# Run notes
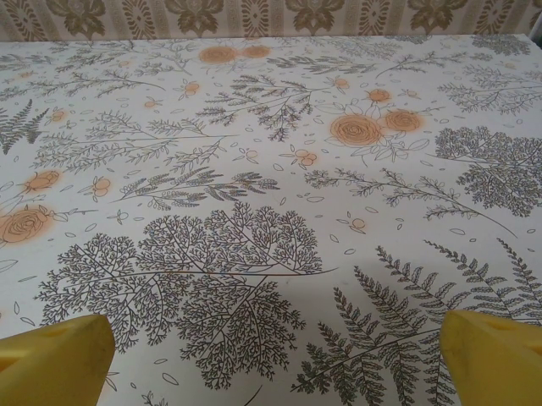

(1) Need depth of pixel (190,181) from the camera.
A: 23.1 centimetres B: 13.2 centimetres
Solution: A
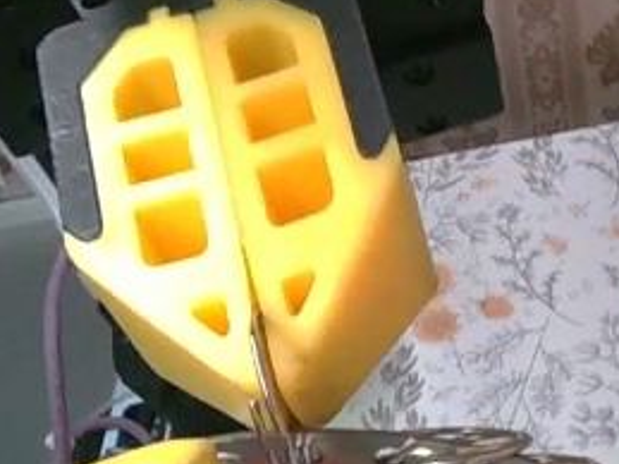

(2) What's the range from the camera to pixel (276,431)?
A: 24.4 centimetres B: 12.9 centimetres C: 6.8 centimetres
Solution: B
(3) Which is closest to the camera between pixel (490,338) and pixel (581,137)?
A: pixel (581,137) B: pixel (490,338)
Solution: B
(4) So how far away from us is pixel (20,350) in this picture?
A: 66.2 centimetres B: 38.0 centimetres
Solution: A
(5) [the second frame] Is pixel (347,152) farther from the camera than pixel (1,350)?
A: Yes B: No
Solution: B
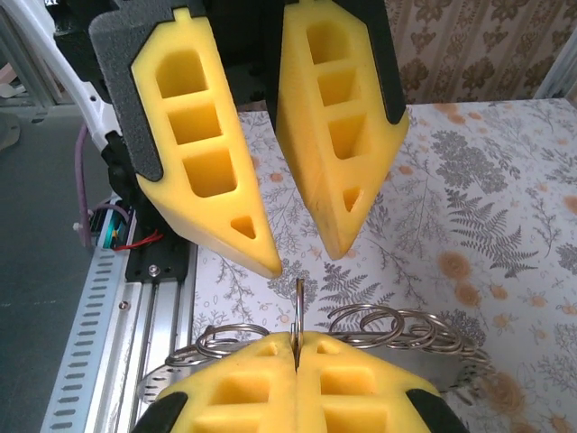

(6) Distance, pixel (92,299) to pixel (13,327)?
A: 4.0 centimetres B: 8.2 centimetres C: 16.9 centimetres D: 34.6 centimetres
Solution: B
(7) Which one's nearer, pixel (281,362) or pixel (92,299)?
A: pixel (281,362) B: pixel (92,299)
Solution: A
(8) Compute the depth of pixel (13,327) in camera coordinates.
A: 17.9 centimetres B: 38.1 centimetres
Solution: B
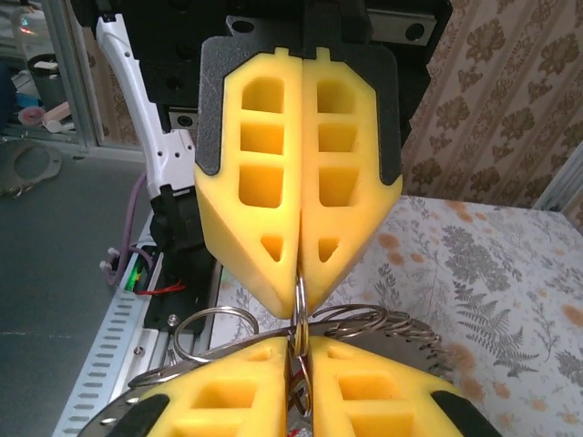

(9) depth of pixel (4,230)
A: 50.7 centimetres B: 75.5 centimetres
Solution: A
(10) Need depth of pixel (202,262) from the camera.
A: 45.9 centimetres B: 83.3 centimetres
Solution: A
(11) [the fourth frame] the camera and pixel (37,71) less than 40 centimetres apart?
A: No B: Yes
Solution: A
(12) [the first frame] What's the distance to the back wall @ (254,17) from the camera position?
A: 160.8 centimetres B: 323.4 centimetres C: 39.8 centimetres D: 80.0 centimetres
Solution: C
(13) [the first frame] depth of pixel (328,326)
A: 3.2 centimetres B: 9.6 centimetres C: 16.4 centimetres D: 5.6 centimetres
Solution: C
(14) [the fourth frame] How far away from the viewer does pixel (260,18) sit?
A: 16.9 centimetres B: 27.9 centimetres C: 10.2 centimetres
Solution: C
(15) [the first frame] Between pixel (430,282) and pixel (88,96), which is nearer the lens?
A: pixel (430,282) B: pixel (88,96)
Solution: A
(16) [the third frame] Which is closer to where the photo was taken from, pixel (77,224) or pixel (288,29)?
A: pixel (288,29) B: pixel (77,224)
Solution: A
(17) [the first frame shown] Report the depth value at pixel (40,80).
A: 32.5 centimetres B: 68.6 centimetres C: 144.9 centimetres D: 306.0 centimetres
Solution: A
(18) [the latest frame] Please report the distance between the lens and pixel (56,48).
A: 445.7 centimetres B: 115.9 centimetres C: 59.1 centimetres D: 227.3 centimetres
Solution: C
